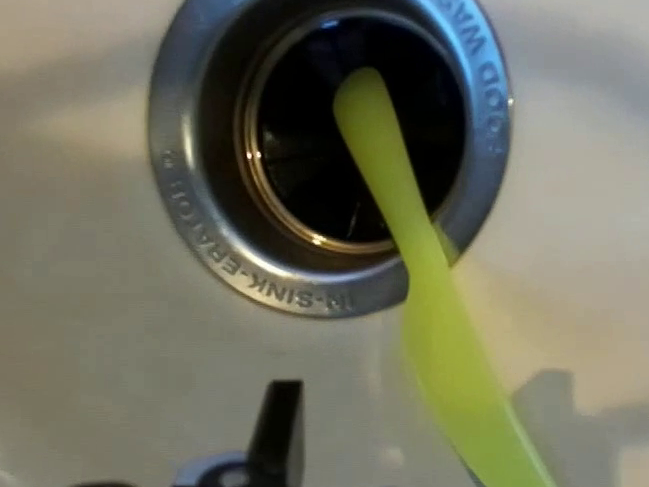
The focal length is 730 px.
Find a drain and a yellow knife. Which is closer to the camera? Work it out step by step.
Drain: pixel (182, 143), depth ≈ 23.2 cm
Yellow knife: pixel (462, 383), depth ≈ 19.8 cm
Depths: 19.8 < 23.2
Answer: yellow knife
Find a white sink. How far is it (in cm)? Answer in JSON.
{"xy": [13, 303], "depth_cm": 25.5}
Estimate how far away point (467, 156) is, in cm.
21.1
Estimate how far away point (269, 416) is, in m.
0.138
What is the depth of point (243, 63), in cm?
22.8
